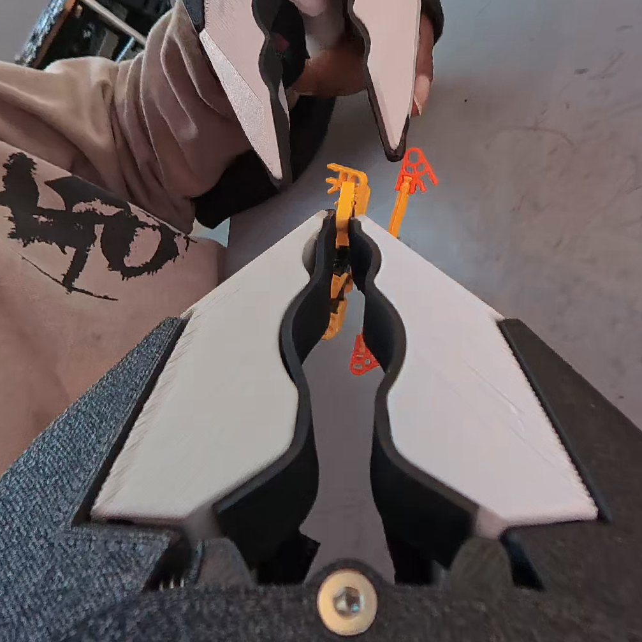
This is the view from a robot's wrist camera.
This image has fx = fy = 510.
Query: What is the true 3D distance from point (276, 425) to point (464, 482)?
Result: 2.8 cm
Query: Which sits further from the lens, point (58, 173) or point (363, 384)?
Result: point (58, 173)
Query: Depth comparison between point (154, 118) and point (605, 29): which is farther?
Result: point (154, 118)
